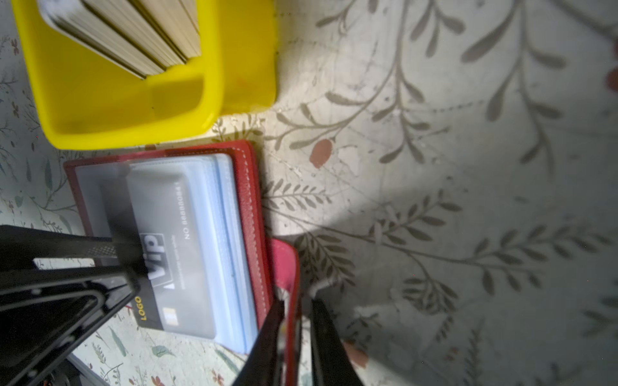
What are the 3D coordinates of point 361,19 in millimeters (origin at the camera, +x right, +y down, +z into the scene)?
(20, -50, 68)

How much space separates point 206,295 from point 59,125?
0.089 m

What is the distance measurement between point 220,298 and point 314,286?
0.046 meters

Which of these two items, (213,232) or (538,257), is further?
(213,232)

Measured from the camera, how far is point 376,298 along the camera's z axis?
0.083m

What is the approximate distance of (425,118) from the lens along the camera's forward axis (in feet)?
0.214

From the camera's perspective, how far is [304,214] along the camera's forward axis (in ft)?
0.293

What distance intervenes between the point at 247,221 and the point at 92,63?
0.092 meters

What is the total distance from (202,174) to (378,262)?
0.077 metres

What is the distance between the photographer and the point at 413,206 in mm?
71

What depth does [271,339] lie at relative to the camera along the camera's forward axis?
0.070m

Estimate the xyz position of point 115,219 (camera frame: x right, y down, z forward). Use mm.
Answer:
(-102, 16, 121)

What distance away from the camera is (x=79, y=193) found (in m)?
0.132

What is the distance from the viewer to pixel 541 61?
2.09 inches

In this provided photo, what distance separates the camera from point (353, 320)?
3.49 inches

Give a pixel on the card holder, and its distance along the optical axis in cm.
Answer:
(254,200), 9.1 cm

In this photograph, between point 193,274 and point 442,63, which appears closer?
point 442,63

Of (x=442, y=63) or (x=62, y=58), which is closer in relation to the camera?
(x=442, y=63)
